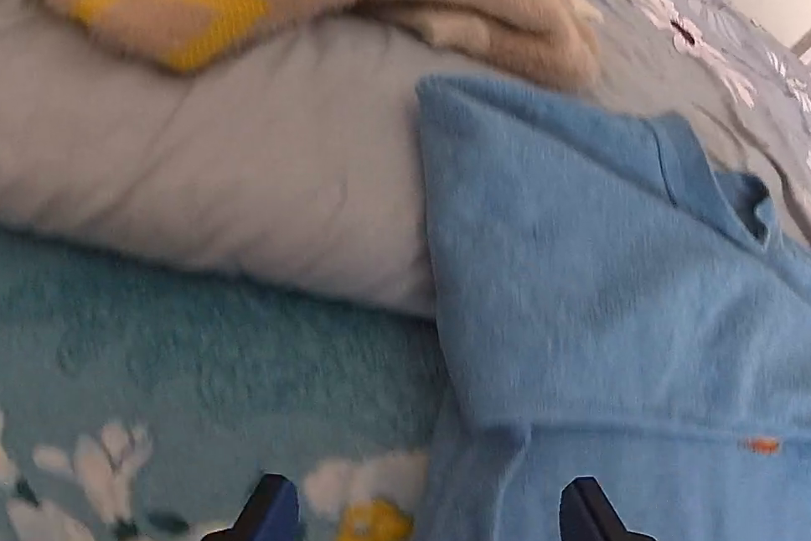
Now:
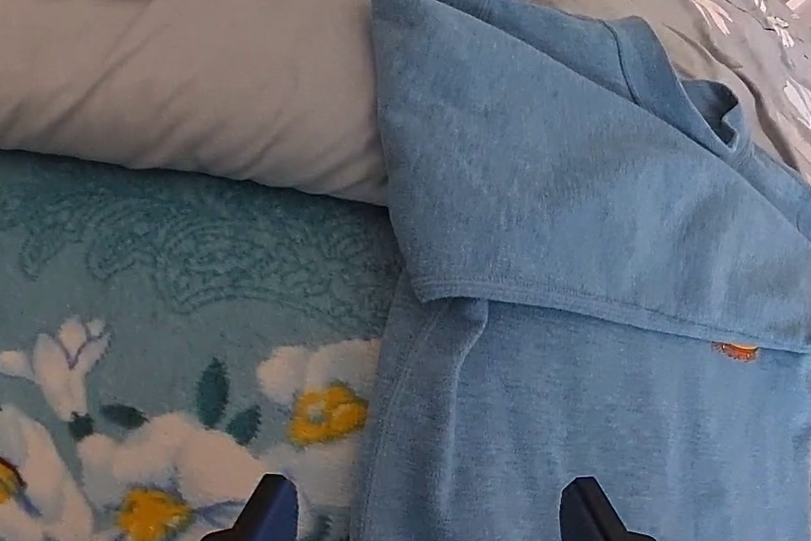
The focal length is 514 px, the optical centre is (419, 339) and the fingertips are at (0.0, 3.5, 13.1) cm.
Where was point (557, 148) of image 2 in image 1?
[601, 264]
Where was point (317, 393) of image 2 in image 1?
[362, 507]
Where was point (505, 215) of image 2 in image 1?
[552, 341]
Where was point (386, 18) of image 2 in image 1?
[436, 126]
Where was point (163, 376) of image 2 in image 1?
[209, 485]
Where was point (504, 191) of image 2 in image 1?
[551, 316]
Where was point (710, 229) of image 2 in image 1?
[741, 331]
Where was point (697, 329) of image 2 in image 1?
[725, 430]
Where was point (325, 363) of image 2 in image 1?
[370, 477]
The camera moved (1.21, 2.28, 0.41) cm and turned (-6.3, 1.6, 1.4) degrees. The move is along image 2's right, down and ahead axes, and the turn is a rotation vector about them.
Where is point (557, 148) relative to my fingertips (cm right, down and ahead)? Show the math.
In image 1: (601, 264)
Lens distortion: too large to triangulate
Depth by eye ≈ 19.8 cm
Right of the camera ≈ 5.7 cm
Down from the camera ≈ -7.9 cm
From the fingertips = (right, down, depth) - fingertips = (5.7, -7.9, 19.8) - (0.0, 3.5, 13.1) = (5.7, -11.4, 6.7) cm
Would closing now pinch that exact spot? no
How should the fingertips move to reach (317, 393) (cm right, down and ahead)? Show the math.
In image 1: (362, 507)
Lens distortion: too large to triangulate
Depth by eye ≈ 18.3 cm
Right of the camera = (x - centre x) · depth / focal length = (317 - 419) · 18.3 / 514 = -3.6 cm
Down from the camera = (y - centre y) · depth / focal length = (393 - 339) · 18.3 / 514 = 1.9 cm
From the fingertips = (right, down, depth) - fingertips = (-3.6, 1.9, 18.3) - (0.0, 3.5, 13.1) = (-3.6, -1.6, 5.2) cm
Would closing now pinch that exact spot? no
